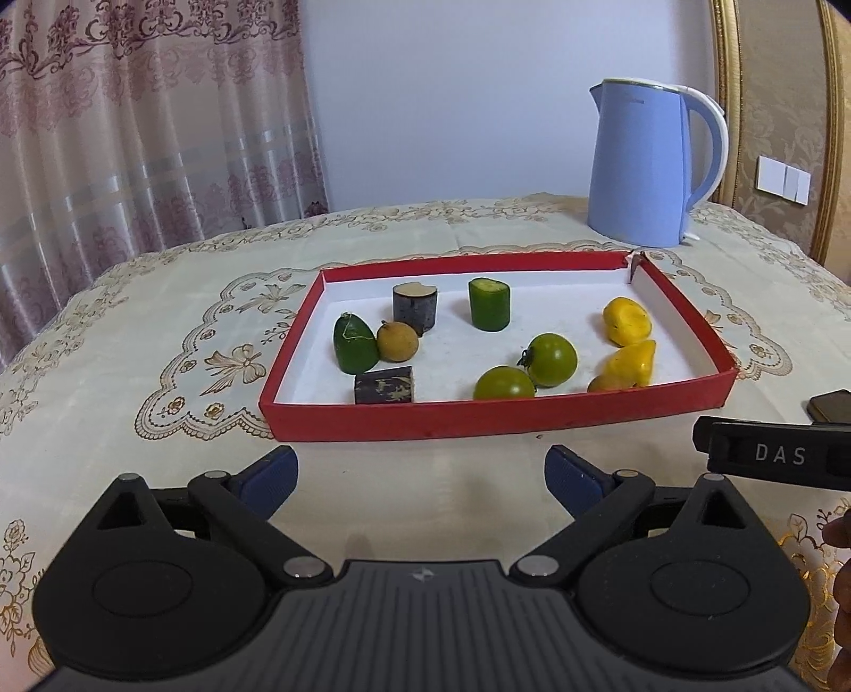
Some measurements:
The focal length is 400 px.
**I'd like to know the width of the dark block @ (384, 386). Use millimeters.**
21 millimeters wide.

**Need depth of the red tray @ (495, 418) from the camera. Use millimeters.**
220 millimeters, roughly.

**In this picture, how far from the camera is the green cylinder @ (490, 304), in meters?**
Depth: 0.305 meters.

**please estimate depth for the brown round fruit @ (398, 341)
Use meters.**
That's 0.282 meters.

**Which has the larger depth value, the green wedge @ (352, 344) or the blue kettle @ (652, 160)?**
The blue kettle sits farther back.

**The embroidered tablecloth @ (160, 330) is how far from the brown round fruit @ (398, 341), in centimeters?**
About 29.5 centimeters, straight-line.

